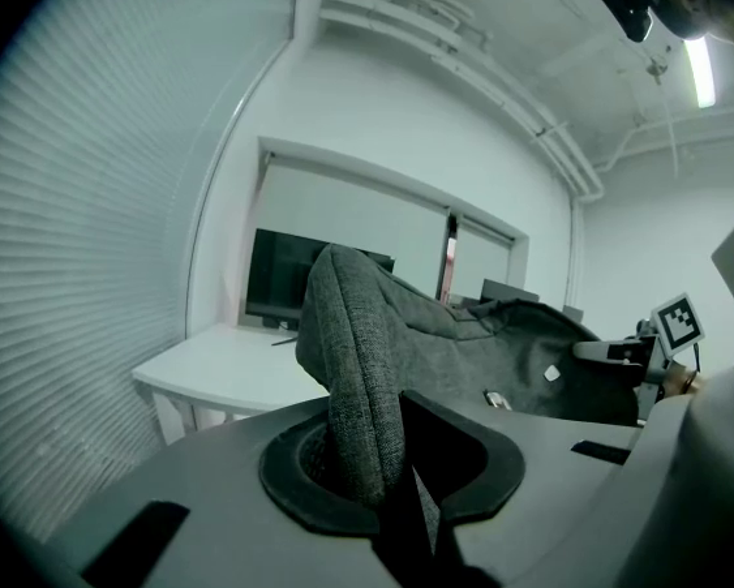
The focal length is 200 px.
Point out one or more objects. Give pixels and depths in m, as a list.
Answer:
- grey fabric [352, 377]: 0.080 m

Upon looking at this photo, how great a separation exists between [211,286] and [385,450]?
1047 millimetres

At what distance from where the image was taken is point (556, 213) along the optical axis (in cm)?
155.9

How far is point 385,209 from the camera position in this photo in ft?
3.986

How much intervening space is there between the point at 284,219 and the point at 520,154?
218.4cm

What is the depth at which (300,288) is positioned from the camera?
81.9 cm

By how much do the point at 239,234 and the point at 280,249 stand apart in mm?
463

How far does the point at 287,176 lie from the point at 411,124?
88.0 centimetres

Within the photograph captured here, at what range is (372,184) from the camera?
3.867 ft

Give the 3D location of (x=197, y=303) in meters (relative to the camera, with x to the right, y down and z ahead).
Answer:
(-0.716, 0.038, 0.700)

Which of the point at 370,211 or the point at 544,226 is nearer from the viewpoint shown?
the point at 370,211

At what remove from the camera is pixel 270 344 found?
767 mm

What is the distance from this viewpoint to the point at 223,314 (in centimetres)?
96.4

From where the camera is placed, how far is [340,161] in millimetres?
1037

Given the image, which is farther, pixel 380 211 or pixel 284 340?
pixel 380 211

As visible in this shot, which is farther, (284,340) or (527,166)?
(527,166)

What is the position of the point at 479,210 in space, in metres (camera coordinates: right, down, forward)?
(0.824, -0.626, 1.266)

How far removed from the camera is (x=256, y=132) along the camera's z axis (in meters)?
0.810
